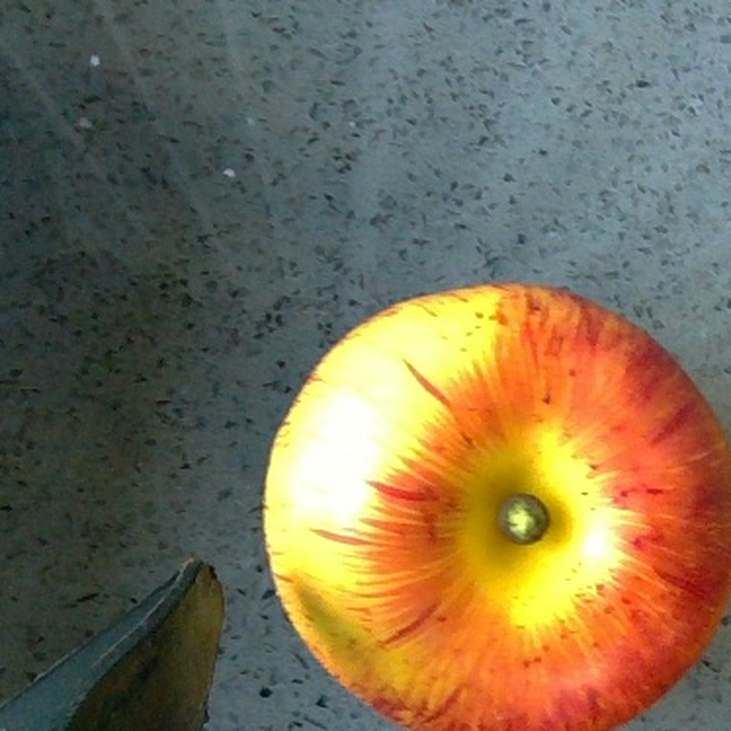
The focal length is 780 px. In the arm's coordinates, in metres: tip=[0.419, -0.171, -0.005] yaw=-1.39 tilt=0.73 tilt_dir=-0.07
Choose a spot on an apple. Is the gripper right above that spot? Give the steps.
Apple: at (503, 515)
Going straight down, the gripper lands at: (525, 589)
Offset right in the image ≈ -0.003 m
Offset up in the image ≈ 0.010 m
Image right, in the arm's axes = (cos(yaw), sin(yaw)) = (cos(-1.39), sin(-1.39)) = (0.180, -0.984)
Image up, in the arm's axes = (-sin(yaw), cos(yaw)) = (0.984, 0.180)
Move = offset right × image right + offset up × image up = -0.003 × (0.180, -0.984) + 0.010 × (0.984, 0.180) = (0.009, 0.005) m
Goal = tip + move = (0.419, -0.171) + (0.009, 0.005) = (0.428, -0.166) m
Length of the move = √(0.009² + 0.005²) = 0.010 m
Lined up (within 0.02 m)? 0.010 < 0.02, so yes
